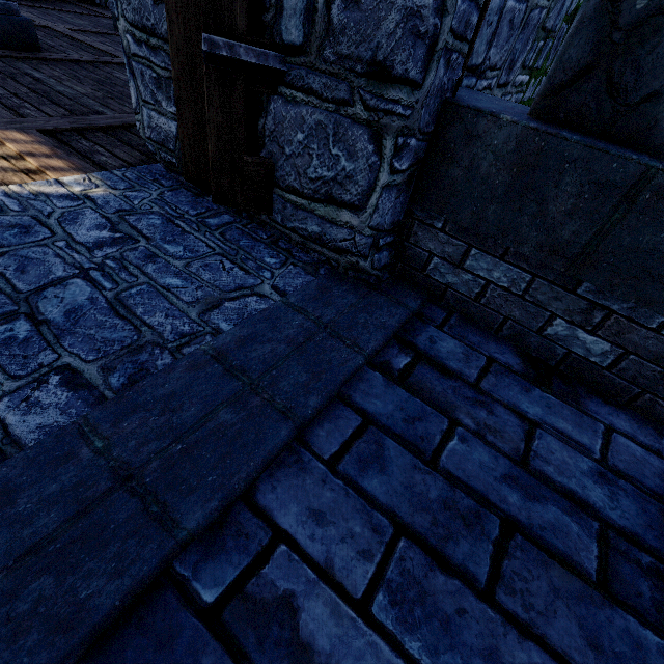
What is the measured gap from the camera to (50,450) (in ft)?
3.58

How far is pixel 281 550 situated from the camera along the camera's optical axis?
105 centimetres

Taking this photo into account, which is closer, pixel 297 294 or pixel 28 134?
pixel 297 294

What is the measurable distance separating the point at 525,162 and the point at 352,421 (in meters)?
1.47

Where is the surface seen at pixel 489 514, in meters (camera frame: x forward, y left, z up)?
(1.24, -0.59, -0.68)

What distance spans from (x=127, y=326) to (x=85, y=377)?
0.30 meters

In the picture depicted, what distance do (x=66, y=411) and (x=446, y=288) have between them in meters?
2.02

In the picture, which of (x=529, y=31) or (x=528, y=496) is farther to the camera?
(x=529, y=31)

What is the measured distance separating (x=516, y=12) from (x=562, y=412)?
2.73 meters

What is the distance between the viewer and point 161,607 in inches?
35.5

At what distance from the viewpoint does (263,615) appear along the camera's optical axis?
94cm

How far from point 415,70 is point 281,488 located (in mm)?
1789

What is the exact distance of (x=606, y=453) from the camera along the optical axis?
160cm

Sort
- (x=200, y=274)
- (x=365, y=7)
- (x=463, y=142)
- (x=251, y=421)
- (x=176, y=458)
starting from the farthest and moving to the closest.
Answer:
(x=200, y=274)
(x=463, y=142)
(x=365, y=7)
(x=251, y=421)
(x=176, y=458)

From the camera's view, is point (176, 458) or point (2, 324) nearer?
point (176, 458)

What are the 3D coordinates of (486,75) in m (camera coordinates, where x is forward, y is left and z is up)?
(2.50, -1.16, 1.93)

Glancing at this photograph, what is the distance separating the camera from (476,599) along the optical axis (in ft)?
3.46

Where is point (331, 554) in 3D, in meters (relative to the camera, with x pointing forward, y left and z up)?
(1.07, 0.00, -0.72)

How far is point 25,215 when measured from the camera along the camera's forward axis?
2.00 metres

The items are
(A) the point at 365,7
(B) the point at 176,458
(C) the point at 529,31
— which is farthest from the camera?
(C) the point at 529,31

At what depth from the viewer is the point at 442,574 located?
1087 mm

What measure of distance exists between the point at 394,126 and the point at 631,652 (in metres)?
2.13

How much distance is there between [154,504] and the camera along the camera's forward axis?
1038 millimetres
